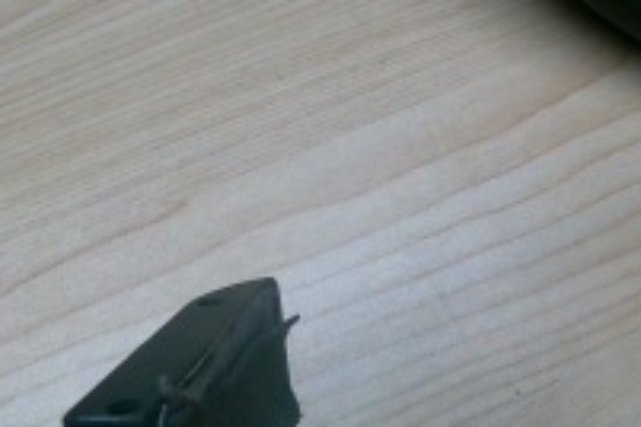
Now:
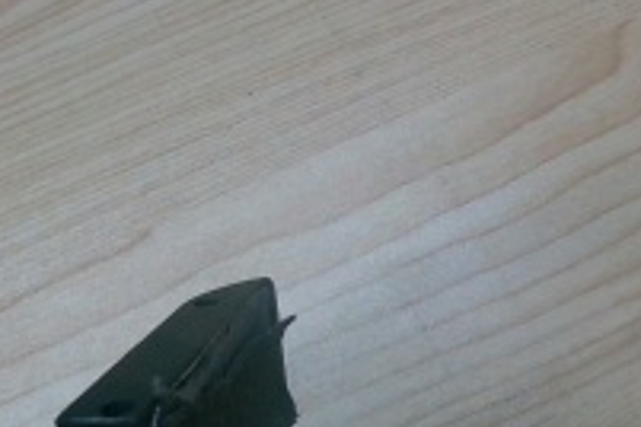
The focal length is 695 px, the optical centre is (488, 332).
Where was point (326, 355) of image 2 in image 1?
[349, 318]
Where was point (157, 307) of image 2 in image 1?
[191, 271]
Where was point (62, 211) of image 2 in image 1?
[103, 182]
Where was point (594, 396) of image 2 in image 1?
[600, 361]
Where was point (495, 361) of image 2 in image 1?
[508, 327]
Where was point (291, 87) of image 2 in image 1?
[320, 73]
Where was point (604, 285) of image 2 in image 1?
[611, 259]
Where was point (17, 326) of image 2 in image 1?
[59, 286]
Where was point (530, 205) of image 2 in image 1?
[543, 185]
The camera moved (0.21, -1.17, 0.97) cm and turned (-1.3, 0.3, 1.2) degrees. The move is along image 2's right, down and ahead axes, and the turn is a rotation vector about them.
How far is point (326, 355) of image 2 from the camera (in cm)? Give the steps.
Same point in image 1: (349, 318)
Lens distortion: small
Without the rotation = (349, 318) rotated by (1.3, -0.3, -1.2) degrees = (345, 305)
Disparity in y = 305 − 355 = -50 px
Pixels from centre = 305 − 332 = -27 px
Depth = (focal length × move down − pixels from centre × move ahead) / disparity = (695 × (-1.17) − (-27) × 0.97) / (-50) = (-813.15 − (-26.19)) / (-50) = -786.96 / (-50) = 15.7 cm
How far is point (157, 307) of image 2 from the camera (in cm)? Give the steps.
Same point in image 1: (191, 271)
Lens distortion: small
Without the rotation = (191, 271) rotated by (1.3, -0.3, -1.2) degrees = (185, 261)
Disparity in y = 261 − 307 = -46 px
Pixels from centre = 261 − 332 = -71 px
Depth = (focal length × move down − pixels from centre × move ahead) / disparity = (695 × (-1.17) − (-71) × 0.97) / (-46) = (-813.15 − (-68.87)) / (-46) = -744.28 / (-46) = 16.2 cm
